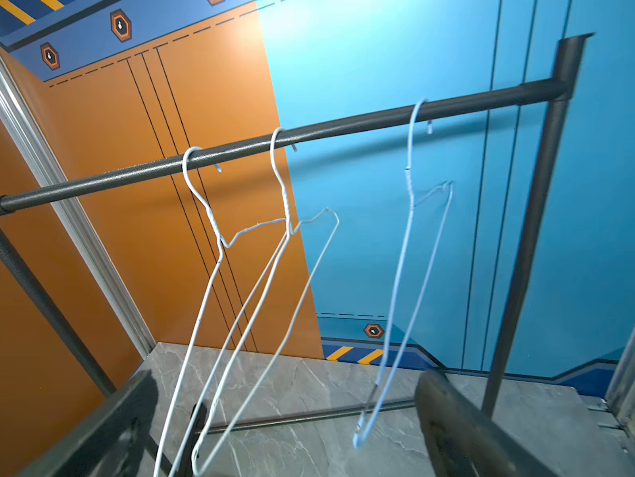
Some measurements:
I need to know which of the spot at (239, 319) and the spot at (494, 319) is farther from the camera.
spot at (239, 319)

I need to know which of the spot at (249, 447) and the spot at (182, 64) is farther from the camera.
spot at (249, 447)

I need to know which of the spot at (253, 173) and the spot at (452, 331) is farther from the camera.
spot at (452, 331)

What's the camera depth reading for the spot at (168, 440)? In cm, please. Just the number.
60.4

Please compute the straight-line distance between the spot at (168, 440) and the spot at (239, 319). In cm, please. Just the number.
30.0

